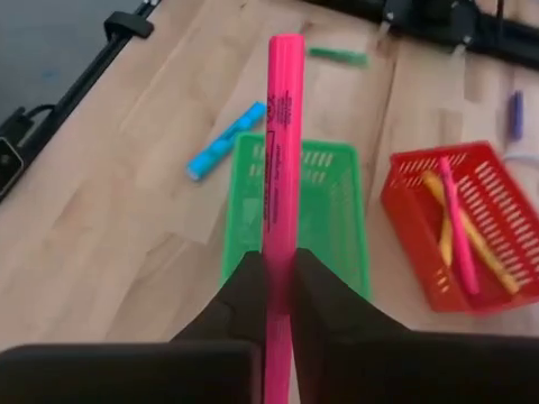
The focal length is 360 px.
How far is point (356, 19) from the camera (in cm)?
52.5
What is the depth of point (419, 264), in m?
0.331
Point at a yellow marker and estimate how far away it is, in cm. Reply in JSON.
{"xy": [434, 184], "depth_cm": 36.4}
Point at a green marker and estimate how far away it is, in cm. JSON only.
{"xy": [346, 56], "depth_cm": 48.0}
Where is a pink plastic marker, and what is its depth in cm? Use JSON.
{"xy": [286, 61], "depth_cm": 9.0}
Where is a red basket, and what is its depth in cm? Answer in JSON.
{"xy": [495, 205], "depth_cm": 35.1}
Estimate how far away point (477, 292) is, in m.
0.323
